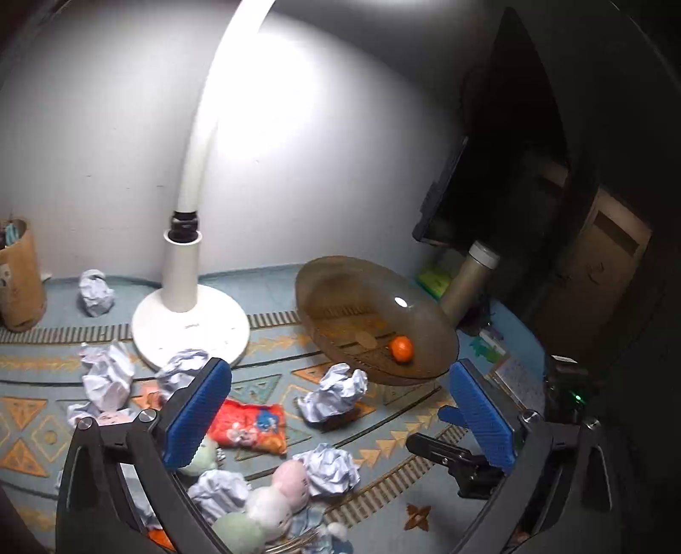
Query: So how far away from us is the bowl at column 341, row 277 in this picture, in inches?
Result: about 18.2 inches
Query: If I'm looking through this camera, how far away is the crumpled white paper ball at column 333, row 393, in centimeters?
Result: about 24.5 centimeters
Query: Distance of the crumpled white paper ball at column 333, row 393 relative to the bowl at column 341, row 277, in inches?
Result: about 9.8 inches
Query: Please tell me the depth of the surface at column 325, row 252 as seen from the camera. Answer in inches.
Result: about 19.2 inches
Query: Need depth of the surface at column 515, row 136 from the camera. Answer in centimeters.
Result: about 35.5 centimeters
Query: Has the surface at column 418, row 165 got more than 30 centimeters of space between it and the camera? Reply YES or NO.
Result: YES
